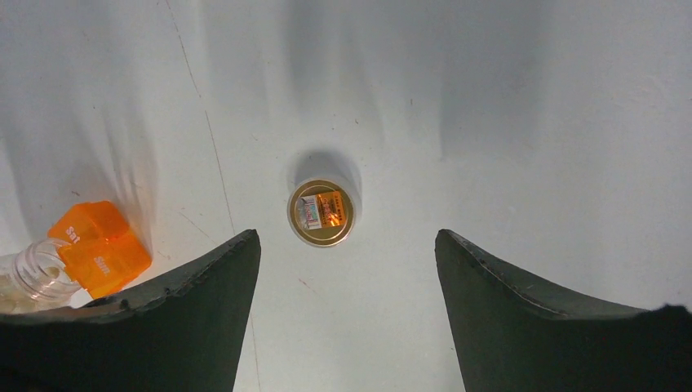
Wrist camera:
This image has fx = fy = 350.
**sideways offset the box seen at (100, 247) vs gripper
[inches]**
Close to 6.0 inches left.

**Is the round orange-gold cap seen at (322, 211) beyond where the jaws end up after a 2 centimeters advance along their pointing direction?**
Yes.

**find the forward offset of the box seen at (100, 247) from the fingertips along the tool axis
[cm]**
Around 3.1 centimeters to go.

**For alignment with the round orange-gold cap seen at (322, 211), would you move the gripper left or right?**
The round orange-gold cap seen at (322, 211)? left.

